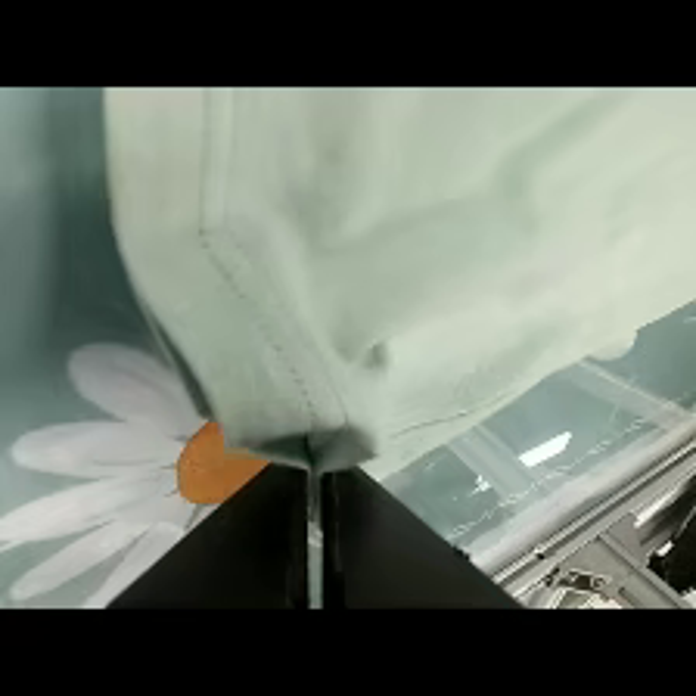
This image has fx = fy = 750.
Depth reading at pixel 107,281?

Approximately 0.131 m.

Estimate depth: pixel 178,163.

Approximately 0.123 m.

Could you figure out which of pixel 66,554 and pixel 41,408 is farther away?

Pixel 66,554.

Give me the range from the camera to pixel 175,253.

Approximately 0.134 m.

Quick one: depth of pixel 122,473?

Approximately 0.166 m.

